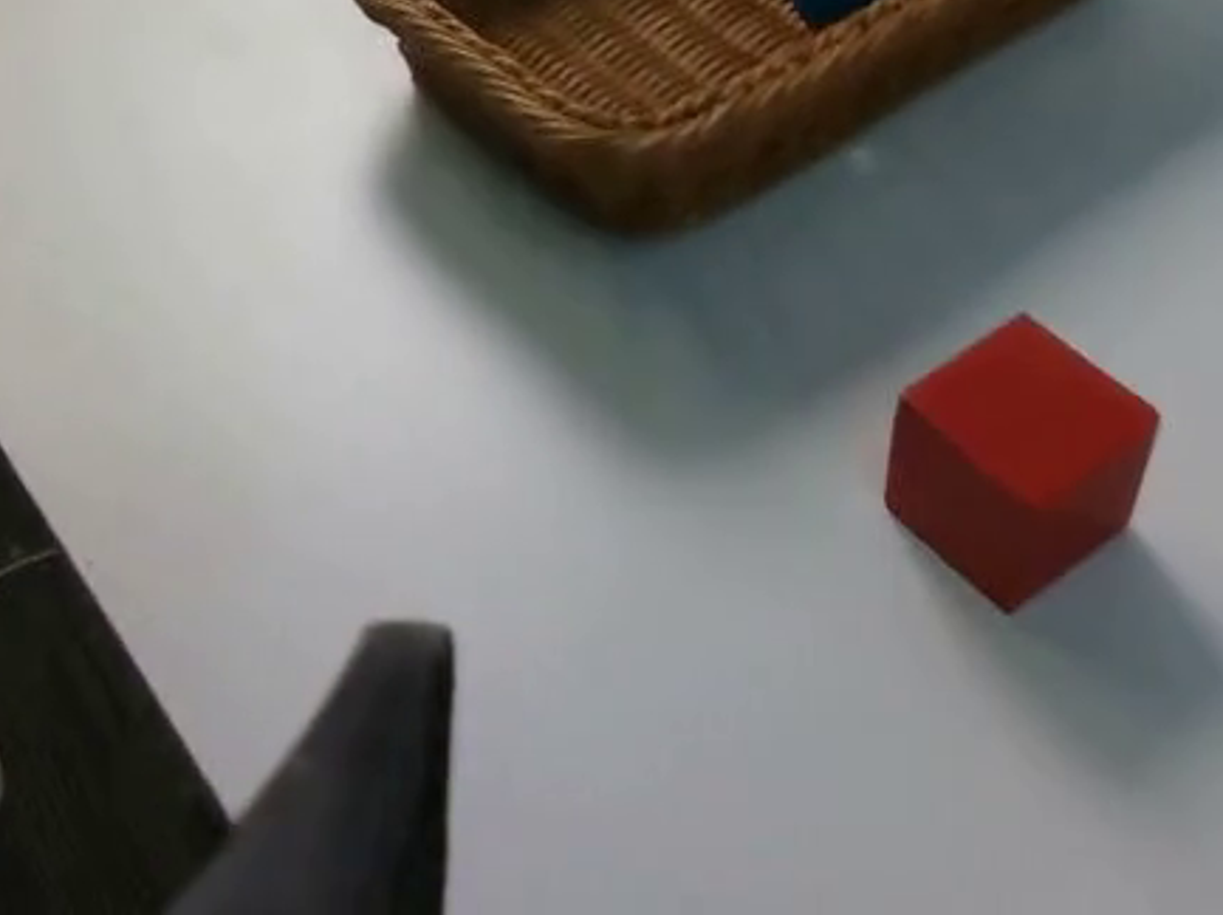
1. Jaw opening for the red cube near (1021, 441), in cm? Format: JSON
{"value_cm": 6.8}
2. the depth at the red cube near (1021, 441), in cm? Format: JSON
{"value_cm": 44.7}
